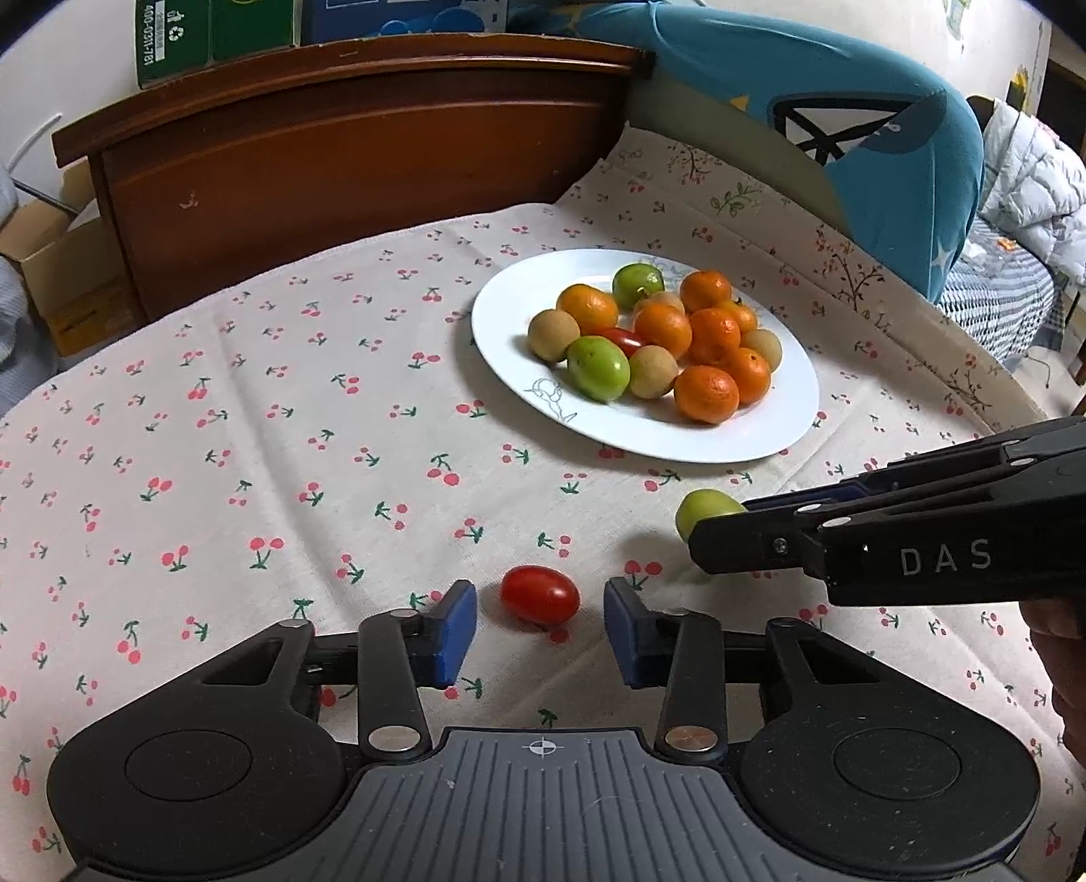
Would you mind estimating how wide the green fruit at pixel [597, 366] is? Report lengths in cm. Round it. 3
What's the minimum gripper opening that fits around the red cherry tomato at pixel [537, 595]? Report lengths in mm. 19
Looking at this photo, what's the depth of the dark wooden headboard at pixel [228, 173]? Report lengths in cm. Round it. 27
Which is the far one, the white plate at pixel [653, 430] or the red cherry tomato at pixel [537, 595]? white plate
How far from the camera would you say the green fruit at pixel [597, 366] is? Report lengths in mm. 229
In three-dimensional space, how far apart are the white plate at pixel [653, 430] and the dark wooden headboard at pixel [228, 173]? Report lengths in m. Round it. 0.34
